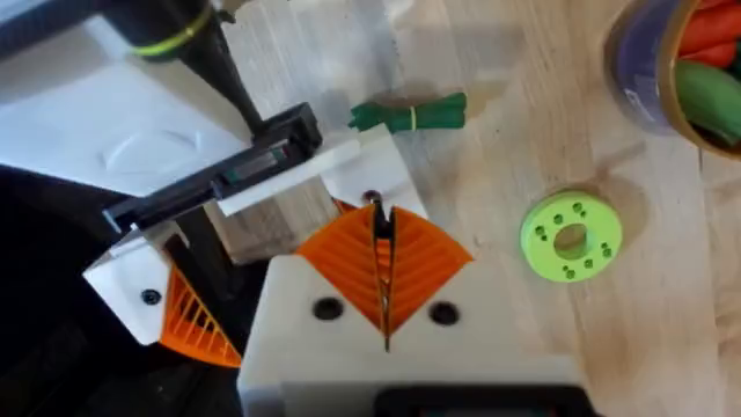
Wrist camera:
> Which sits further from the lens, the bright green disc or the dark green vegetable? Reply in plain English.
My answer is the bright green disc.
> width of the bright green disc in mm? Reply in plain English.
Something like 87 mm.
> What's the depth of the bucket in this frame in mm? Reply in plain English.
It's roughly 289 mm from the lens.
